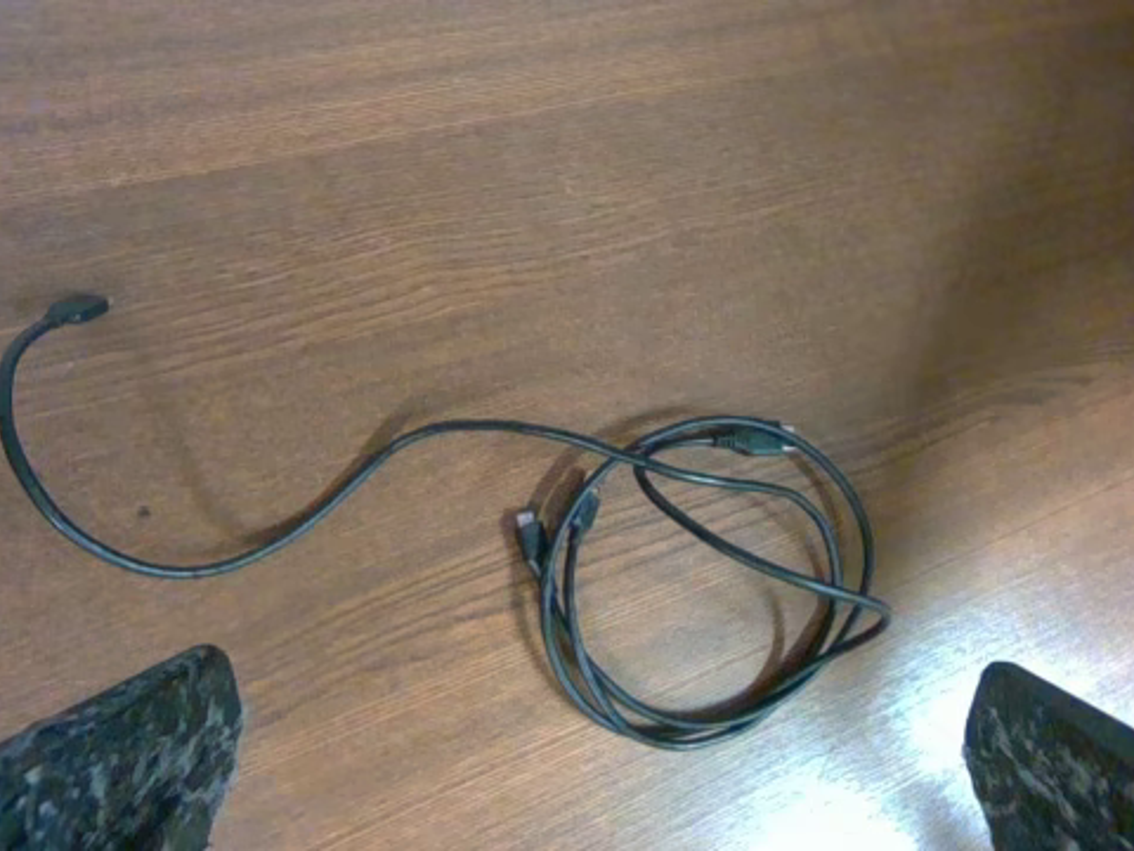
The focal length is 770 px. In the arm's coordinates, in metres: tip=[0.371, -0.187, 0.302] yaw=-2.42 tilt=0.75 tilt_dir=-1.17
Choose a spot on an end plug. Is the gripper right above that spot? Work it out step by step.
End plug: at (81, 310)
Going straight down, the gripper lands at: (435, 638)
Gap right in the image ≈ -0.178 m
Gap up in the image ≈ 0.150 m
Image right, in the arm's axes = (cos(yaw), sin(yaw)) = (cos(-2.42), sin(-2.42)) = (-0.751, -0.661)
Image up, in the arm's axes = (-sin(yaw), cos(yaw)) = (0.661, -0.751)
Move = gap right × image right + gap up × image up = -0.178 × (-0.751, -0.661) + 0.150 × (0.661, -0.751) = (0.233, 0.005) m
New position = tip + move = (0.371, -0.187) + (0.233, 0.005) = (0.604, -0.182) m
Length of the move = √(0.233² + 0.005²) = 0.233 m
Lined up (within 0.02 m)? 0.233 ≥ 0.02, so no
